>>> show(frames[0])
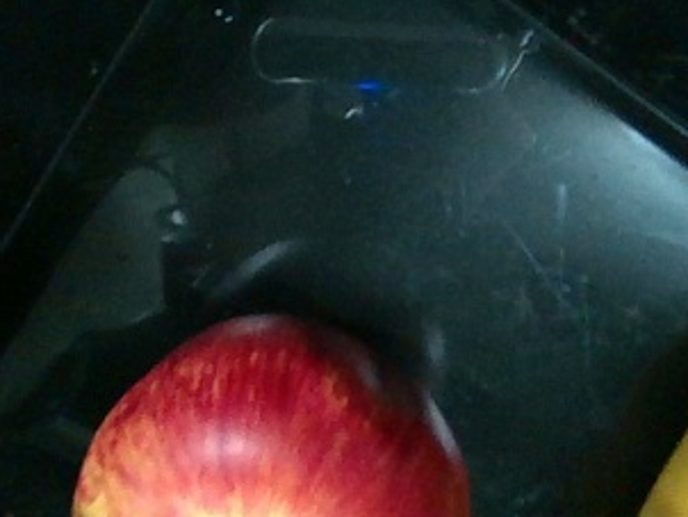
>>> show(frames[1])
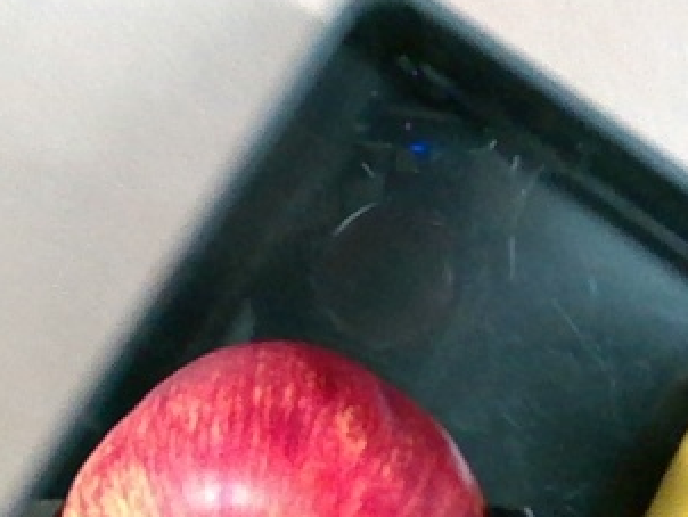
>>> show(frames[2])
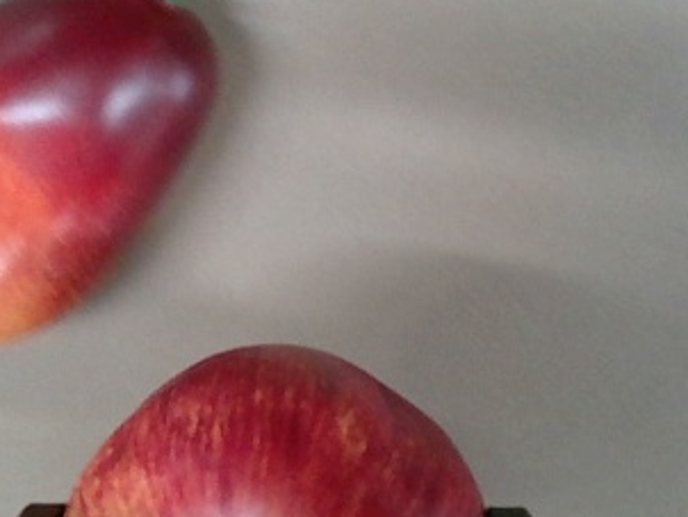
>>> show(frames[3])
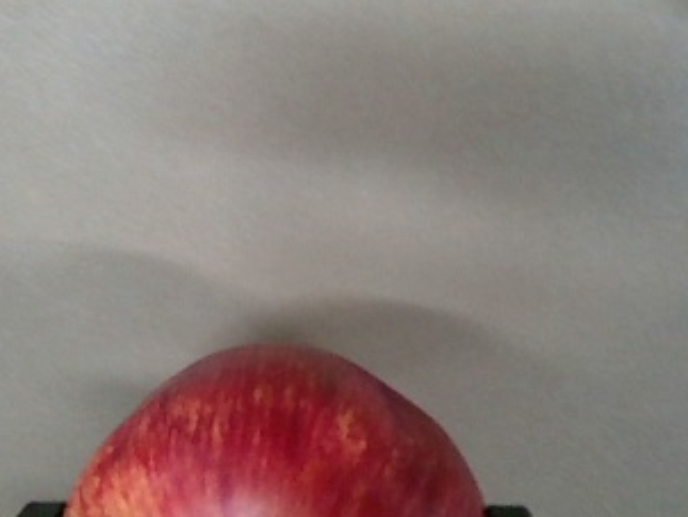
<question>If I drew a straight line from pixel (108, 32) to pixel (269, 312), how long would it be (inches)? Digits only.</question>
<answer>2.9</answer>
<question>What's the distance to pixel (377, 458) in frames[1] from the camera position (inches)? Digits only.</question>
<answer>5.3</answer>
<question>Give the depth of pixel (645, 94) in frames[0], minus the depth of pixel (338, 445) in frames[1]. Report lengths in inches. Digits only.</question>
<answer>2.1</answer>
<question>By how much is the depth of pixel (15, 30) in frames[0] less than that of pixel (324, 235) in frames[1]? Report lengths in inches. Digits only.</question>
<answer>6.3</answer>
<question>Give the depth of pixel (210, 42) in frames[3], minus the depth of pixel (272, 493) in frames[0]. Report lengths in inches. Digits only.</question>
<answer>1.8</answer>
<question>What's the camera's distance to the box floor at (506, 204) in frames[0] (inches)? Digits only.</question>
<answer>7.7</answer>
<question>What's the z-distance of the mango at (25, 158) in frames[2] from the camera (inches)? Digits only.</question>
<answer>8.1</answer>
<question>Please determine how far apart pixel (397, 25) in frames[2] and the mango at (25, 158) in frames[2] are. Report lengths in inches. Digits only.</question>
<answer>4.2</answer>
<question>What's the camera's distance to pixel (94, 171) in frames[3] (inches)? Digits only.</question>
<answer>7.8</answer>
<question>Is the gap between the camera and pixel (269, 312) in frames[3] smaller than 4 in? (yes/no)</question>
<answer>no</answer>
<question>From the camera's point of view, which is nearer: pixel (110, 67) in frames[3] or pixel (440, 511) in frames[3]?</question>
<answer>pixel (440, 511) in frames[3]</answer>
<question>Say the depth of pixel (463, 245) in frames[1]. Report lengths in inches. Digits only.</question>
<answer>11.8</answer>
